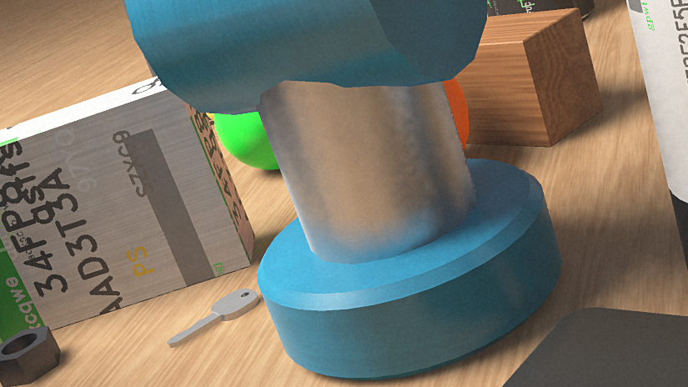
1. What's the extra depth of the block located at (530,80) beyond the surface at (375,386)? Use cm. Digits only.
13.3
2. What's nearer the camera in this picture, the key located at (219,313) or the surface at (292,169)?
surface at (292,169)
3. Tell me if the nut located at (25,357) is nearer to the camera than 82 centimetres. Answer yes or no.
yes
